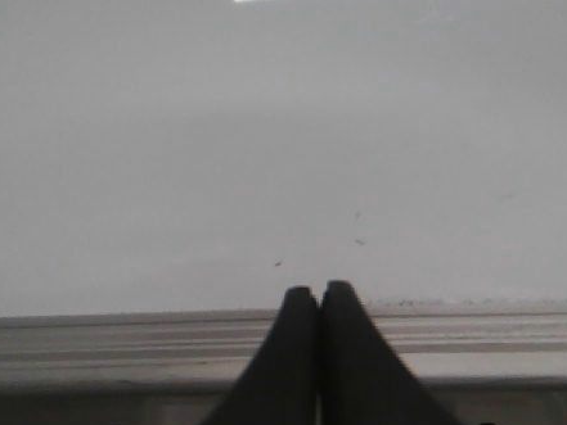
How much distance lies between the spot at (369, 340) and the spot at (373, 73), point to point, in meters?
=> 0.140 meters.
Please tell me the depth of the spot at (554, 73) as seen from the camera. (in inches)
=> 8.2 inches.
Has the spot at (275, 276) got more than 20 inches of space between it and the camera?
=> No.
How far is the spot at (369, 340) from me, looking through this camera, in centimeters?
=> 9.3 centimeters.
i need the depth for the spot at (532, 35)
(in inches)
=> 8.3 inches.
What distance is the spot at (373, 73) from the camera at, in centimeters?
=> 21.4 centimeters.
